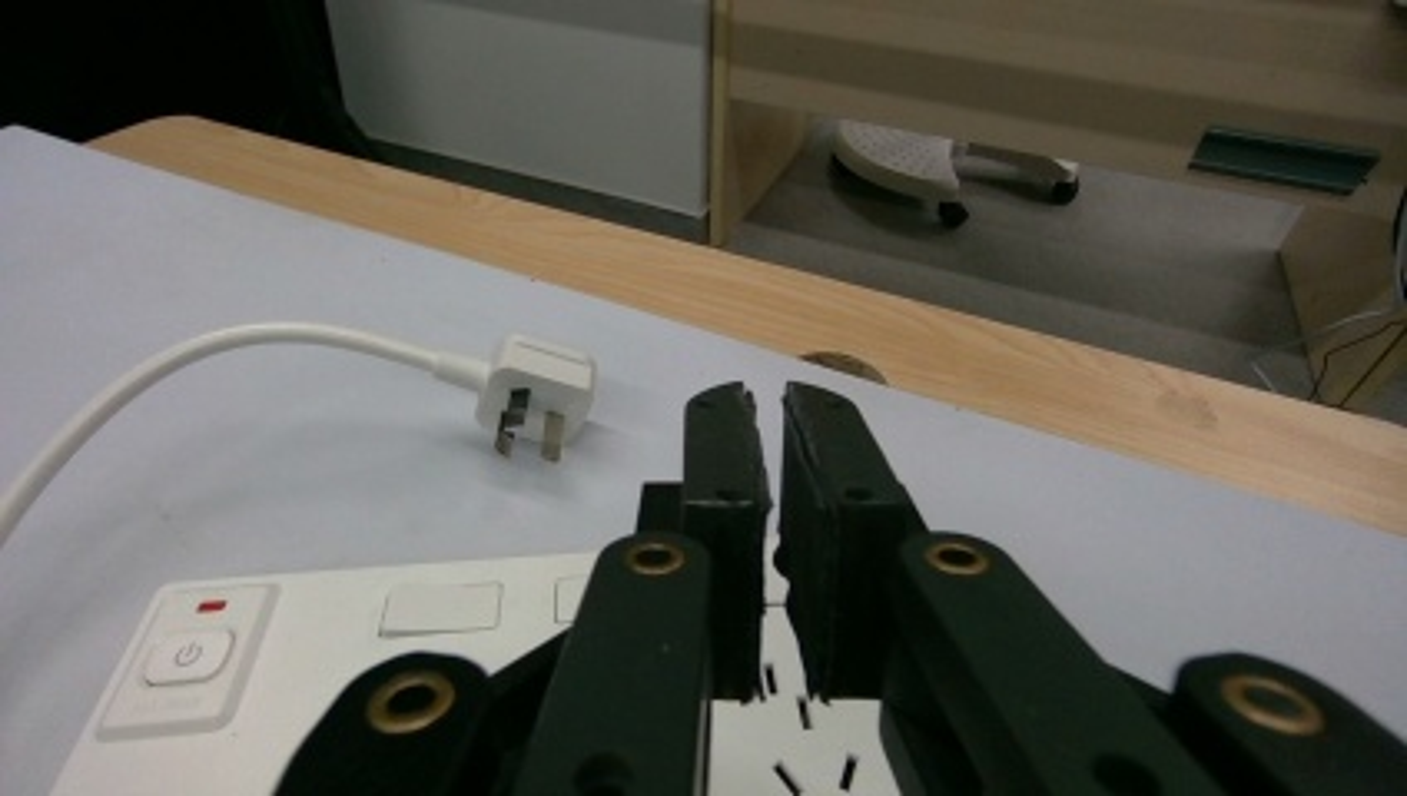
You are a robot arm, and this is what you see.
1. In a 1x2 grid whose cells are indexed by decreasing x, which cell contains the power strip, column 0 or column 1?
column 1
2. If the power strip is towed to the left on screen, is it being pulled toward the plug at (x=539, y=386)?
no
